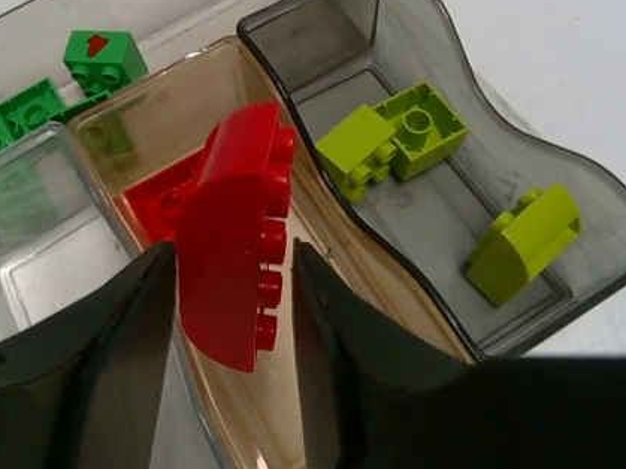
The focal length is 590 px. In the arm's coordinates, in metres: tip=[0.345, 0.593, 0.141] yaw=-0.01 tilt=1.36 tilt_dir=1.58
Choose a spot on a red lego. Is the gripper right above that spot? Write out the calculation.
Red lego: at (232, 230)
Going straight down, the gripper lands at: (232, 256)
Offset right in the picture ~ 0.003 m
Offset up in the picture ~ -0.001 m
Picture right, in the arm's axes = (cos(yaw), sin(yaw)) = (cos(-0.01), sin(-0.01)) = (1.000, -0.010)
Picture up, in the arm's axes = (-sin(yaw), cos(yaw)) = (0.010, 1.000)
Move = offset right * picture right + offset up * picture up = 0.003 * (1.000, -0.010) + (-0.001) * (0.010, 1.000) = (0.003, -0.001) m
New position = tip + move = (0.345, 0.593) + (0.003, -0.001) = (0.348, 0.592) m
Distance to move = sqrt(0.003**2 + (-0.001)**2) = 0.003 m
Lined up (within 0.02 m)? 0.003 < 0.02, so yes
